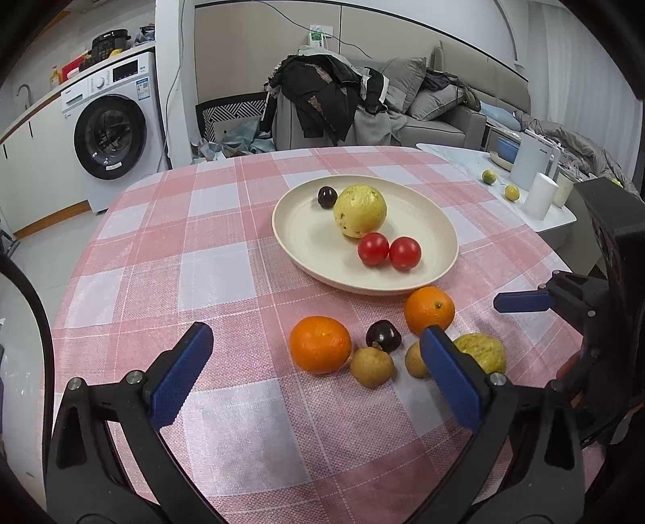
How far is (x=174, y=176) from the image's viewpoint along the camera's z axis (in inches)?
15.10

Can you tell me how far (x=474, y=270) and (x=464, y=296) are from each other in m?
0.046

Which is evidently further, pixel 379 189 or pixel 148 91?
pixel 148 91

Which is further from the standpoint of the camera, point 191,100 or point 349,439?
point 191,100

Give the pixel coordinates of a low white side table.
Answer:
(560,221)

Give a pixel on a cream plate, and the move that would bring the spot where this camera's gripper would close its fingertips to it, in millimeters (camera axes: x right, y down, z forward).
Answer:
(443,225), offset (147, -66, 127)

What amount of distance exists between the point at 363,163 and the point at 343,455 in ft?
1.426

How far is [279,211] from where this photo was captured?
0.851 ft

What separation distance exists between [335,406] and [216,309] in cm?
12.0

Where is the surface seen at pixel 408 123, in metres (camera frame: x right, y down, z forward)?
(0.507, -0.714, 1.167)

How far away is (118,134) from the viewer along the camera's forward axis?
983 millimetres

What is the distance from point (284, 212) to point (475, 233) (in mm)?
252

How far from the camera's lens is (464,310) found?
0.639 feet

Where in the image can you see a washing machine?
(111, 135)

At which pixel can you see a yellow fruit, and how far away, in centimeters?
[360, 209], 22.7 centimeters

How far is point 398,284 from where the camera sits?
213 millimetres

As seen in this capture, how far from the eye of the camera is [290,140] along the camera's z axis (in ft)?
3.520

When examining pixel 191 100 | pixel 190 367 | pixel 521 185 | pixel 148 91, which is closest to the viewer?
pixel 190 367

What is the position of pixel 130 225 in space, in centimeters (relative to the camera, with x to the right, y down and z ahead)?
(-25.9, -3.8, 27.3)

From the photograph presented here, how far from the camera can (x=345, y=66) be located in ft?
3.127

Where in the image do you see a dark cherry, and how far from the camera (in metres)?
(326, 197), 0.289 metres

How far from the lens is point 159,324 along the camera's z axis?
6.82 inches
